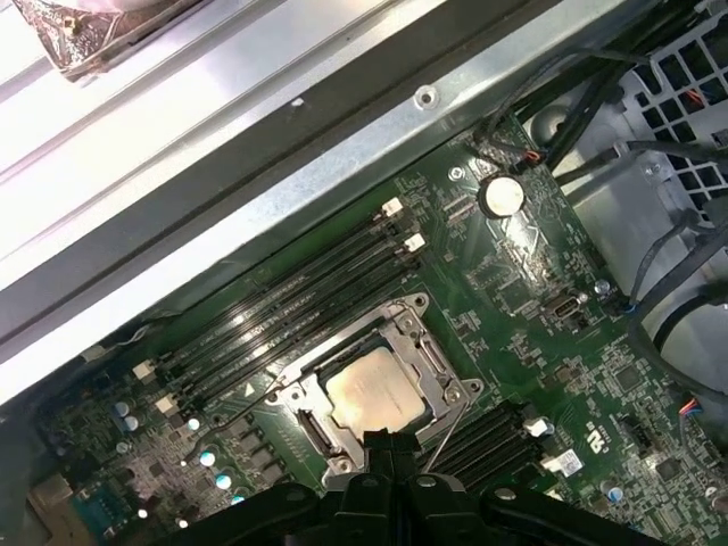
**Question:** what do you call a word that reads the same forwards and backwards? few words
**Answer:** a palindrome

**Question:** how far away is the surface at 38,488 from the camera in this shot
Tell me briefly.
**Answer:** The surface at 38,488 sits about 21.7 cm away.

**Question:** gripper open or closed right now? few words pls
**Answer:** closed, fingertips together

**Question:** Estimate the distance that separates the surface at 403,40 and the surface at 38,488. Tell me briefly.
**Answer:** Close to 25.9 cm.

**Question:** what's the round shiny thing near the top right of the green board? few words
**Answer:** a coin cell battery

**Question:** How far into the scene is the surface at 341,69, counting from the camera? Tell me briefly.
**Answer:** The camera is 8.8 cm from the surface at 341,69.

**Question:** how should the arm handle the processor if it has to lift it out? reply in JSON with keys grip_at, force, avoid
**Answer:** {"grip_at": "opposite edges", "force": "light", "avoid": "touching the contacts underneath or bending socket pins"}

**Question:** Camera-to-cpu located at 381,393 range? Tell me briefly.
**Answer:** It's about 23.9 cm away.

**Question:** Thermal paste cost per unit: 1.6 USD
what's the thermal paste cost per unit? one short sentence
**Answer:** The thermal paste costs 1.6 USD per unit.

